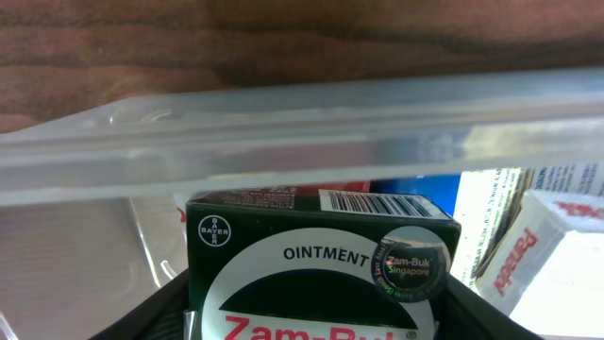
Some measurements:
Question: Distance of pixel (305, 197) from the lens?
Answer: 78 mm

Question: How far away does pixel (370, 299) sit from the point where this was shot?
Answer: 71 mm

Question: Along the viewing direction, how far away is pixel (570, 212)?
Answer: 100 mm

